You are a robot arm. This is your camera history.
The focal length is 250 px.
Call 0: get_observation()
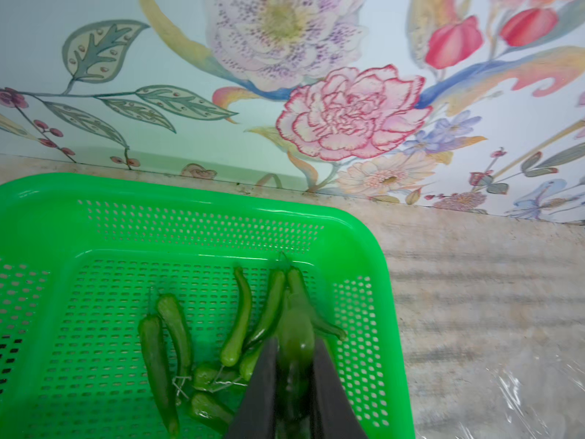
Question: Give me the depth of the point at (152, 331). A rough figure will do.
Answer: About 250 mm.

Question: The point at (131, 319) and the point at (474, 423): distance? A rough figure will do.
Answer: Just about 451 mm.

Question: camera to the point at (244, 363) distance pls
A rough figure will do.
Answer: Close to 252 mm.

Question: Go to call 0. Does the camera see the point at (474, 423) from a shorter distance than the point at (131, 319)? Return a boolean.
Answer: False

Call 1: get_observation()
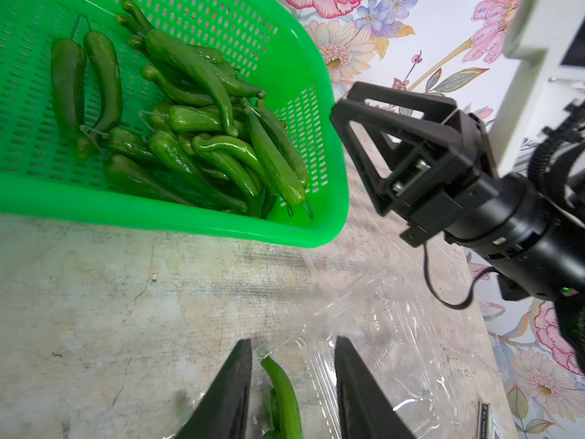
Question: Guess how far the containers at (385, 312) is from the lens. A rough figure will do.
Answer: About 395 mm from the camera.

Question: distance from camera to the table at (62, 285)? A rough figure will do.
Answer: The depth is 174 mm.

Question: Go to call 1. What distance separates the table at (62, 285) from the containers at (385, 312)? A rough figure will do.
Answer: Roughly 391 mm.

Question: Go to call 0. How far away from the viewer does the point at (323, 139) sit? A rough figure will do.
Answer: 286 mm from the camera.

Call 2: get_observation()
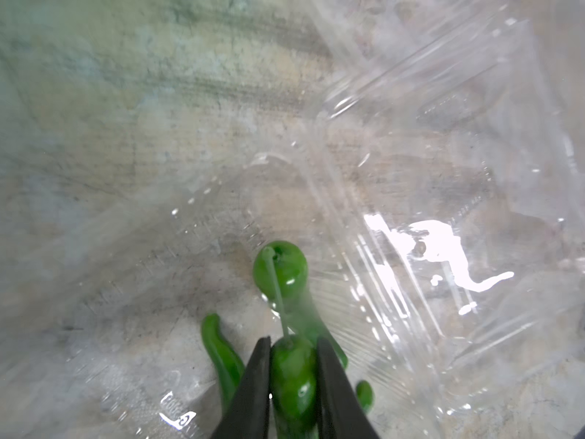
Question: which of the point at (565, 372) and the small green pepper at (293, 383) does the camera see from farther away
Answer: Looks like the point at (565, 372).

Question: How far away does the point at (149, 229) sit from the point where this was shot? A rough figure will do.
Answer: I'd say 119 mm.

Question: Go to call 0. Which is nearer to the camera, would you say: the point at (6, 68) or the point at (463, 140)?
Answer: The point at (6, 68) is closest.

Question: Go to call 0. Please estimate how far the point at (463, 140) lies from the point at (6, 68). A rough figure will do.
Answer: Just about 453 mm.

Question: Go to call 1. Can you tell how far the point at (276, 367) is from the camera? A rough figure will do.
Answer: About 229 mm.

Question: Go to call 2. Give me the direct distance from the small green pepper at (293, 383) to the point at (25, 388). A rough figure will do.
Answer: Best guess: 112 mm.

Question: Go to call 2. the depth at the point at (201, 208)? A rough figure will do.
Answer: I'd say 129 mm.

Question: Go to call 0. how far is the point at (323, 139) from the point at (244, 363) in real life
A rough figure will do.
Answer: They're about 242 mm apart.

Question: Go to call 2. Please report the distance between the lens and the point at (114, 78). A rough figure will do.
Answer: 113 mm from the camera.

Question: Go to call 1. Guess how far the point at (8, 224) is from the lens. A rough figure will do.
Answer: 165 mm, roughly.

